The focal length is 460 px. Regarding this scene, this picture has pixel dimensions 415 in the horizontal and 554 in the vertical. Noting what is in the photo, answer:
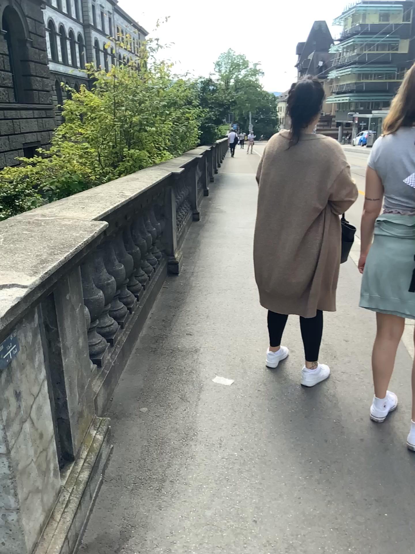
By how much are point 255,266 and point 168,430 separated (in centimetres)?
99

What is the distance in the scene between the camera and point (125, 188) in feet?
9.55

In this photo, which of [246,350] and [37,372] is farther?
[246,350]

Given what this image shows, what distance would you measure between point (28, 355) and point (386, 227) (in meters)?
1.54

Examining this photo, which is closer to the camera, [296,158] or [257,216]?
[296,158]

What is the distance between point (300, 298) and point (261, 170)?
2.43 ft

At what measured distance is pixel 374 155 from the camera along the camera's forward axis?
2.01 metres

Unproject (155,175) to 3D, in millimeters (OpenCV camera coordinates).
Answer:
(-442, -828, 3984)

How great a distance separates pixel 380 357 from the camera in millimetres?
2428

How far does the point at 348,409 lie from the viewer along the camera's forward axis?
2.47 metres

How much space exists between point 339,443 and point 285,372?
0.67m

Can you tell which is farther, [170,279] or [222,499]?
[170,279]

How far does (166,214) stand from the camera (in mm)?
4855

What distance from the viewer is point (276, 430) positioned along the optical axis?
2.28m

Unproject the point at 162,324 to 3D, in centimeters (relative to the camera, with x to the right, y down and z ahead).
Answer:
(-34, 41, 350)

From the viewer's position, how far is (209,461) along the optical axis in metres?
2.06

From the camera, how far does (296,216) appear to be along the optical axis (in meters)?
2.37

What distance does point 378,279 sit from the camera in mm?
2082

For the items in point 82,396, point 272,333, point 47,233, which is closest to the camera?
point 47,233

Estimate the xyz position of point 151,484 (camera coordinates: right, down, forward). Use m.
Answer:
(-0.23, 0.89, 1.92)

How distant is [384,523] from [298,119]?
1.82 m

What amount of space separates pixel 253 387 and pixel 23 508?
1.52m

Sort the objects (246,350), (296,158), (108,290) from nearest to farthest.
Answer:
(296,158), (108,290), (246,350)
